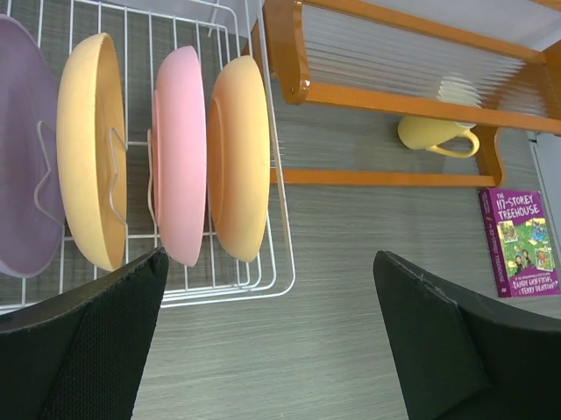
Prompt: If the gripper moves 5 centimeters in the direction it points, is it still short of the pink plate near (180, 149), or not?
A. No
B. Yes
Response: B. Yes

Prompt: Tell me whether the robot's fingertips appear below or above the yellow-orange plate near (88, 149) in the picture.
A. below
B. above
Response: A. below

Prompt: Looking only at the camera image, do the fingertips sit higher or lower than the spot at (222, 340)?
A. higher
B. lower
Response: A. higher

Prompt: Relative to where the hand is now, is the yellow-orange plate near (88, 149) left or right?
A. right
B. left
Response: B. left

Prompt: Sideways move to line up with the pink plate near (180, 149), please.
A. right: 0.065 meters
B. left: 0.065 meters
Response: B. left: 0.065 meters

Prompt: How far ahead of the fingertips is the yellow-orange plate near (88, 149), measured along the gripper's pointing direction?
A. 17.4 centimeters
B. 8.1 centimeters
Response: B. 8.1 centimeters

